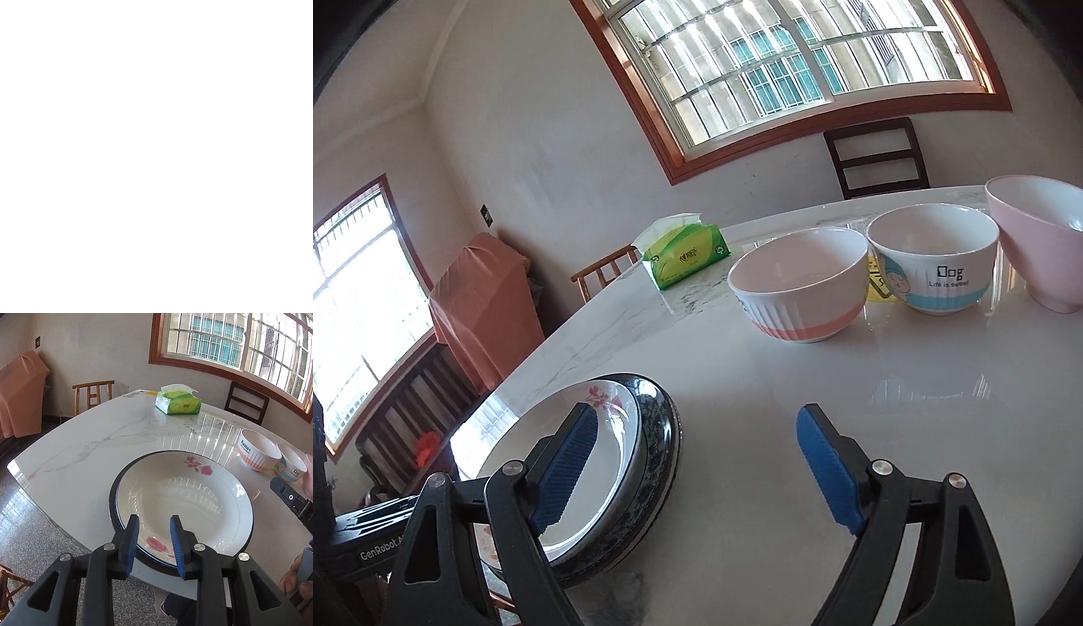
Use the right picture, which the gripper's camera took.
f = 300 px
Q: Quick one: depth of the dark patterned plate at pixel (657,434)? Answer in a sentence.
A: In this image, the depth of the dark patterned plate at pixel (657,434) is roughly 16.5cm.
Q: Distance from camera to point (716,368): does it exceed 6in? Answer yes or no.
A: Yes.
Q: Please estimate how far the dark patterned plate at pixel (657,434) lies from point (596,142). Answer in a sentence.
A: The dark patterned plate at pixel (657,434) and point (596,142) sit about 151.3cm from each other.
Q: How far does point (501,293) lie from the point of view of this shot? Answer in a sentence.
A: Relative to the camera, point (501,293) sits at a depth of 177.0cm.
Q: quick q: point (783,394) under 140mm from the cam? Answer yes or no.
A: No.
